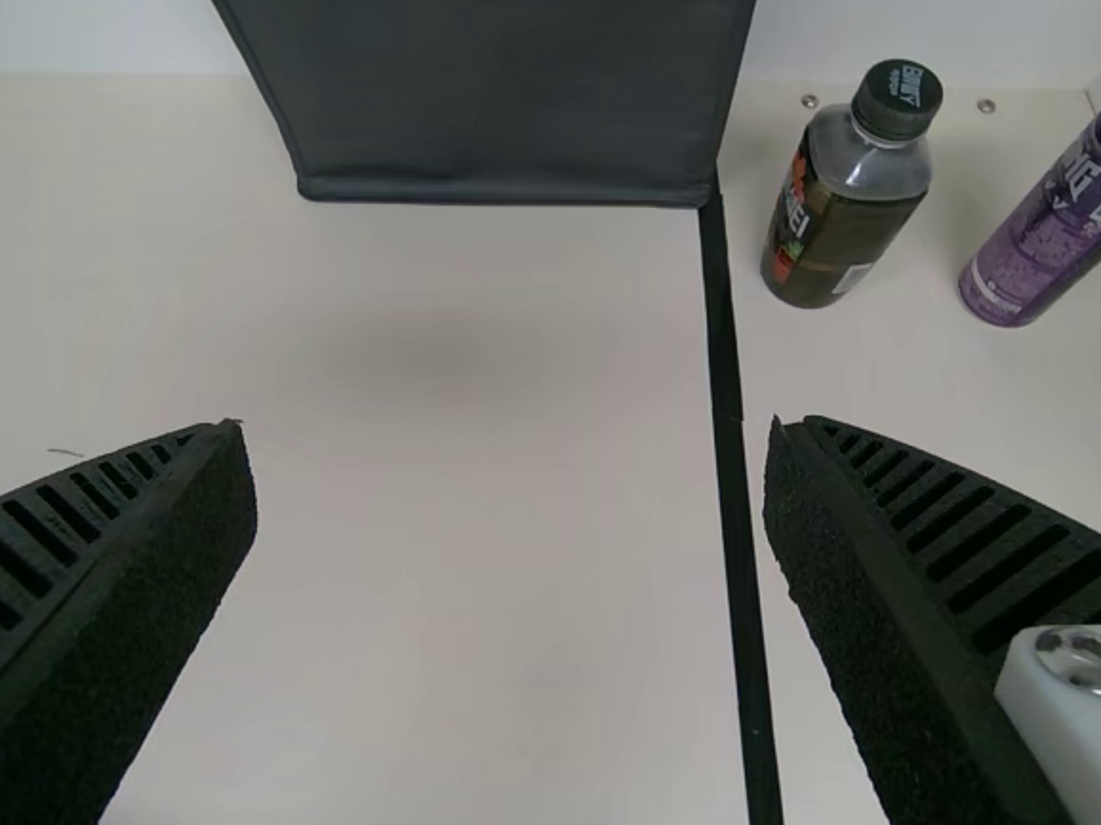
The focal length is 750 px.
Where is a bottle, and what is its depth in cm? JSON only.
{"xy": [848, 193], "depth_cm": 40.5}
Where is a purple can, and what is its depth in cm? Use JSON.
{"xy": [1065, 212], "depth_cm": 41.7}
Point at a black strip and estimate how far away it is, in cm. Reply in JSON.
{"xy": [734, 488], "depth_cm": 45.6}
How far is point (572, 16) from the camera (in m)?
0.411
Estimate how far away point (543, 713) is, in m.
0.400
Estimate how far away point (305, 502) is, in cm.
44.6
